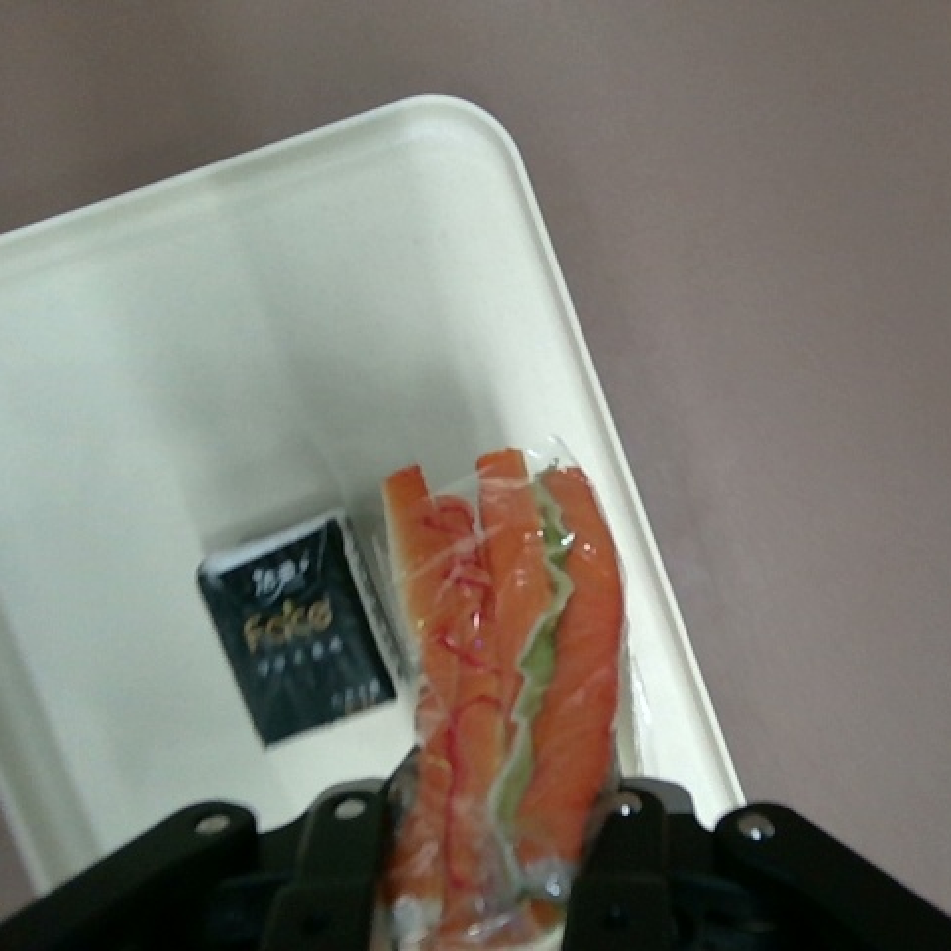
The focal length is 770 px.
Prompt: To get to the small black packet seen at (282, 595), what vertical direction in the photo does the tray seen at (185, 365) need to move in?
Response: down

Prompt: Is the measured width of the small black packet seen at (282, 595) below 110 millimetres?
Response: yes

